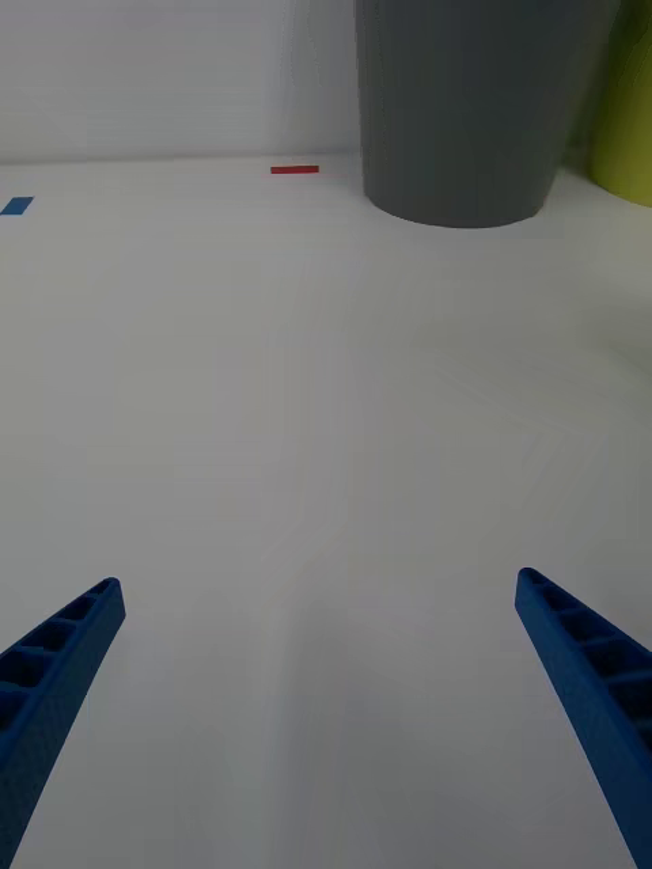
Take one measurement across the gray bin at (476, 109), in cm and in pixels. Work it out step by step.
Real size ≈ 15.7 cm
Opposite edges: (360, 114), (579, 114)
Size in the image = 579 − 360 = 219 px
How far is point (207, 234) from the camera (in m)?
0.408
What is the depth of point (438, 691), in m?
0.171
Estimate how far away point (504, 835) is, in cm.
14.4
